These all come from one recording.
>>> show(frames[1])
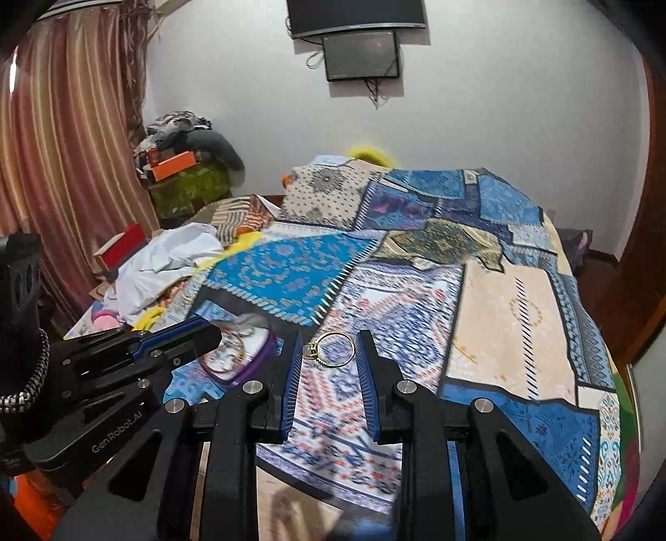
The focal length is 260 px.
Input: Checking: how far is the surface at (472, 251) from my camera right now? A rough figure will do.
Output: 0.41 meters
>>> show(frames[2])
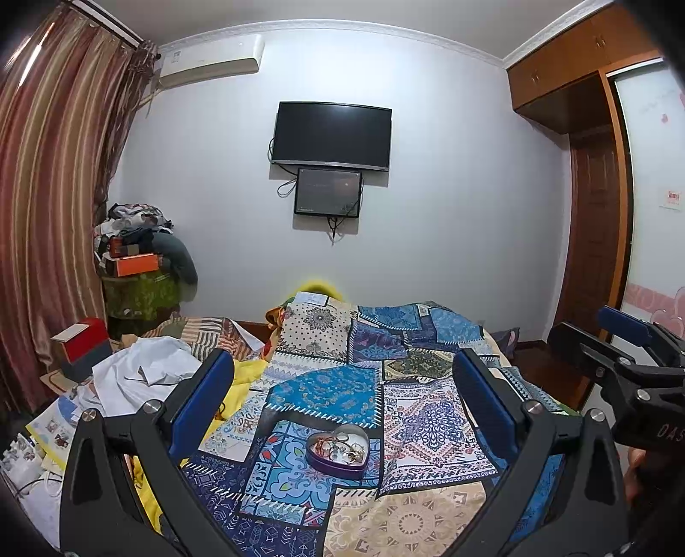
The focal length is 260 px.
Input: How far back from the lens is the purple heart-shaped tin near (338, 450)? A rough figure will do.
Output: 0.34 meters
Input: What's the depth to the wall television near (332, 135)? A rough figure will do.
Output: 1.45 meters
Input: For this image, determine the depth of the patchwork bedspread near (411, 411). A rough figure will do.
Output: 0.46 meters
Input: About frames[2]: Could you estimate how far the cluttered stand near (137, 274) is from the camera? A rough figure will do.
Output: 1.17 meters
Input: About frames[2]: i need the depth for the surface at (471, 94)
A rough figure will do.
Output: 1.46 meters
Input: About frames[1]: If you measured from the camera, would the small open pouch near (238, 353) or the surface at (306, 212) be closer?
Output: The small open pouch near (238, 353)
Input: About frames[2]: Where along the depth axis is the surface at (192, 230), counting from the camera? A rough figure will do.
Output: 1.59 meters
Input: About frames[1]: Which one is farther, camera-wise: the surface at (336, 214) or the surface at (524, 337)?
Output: The surface at (336, 214)
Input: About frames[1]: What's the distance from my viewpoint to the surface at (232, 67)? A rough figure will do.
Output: 1.19 meters
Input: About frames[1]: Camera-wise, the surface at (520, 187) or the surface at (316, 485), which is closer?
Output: The surface at (316, 485)
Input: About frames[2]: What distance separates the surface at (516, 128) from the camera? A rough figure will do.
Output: 1.52 meters
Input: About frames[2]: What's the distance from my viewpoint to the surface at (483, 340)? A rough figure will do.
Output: 0.86 meters
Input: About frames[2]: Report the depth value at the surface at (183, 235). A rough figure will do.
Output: 1.60 meters
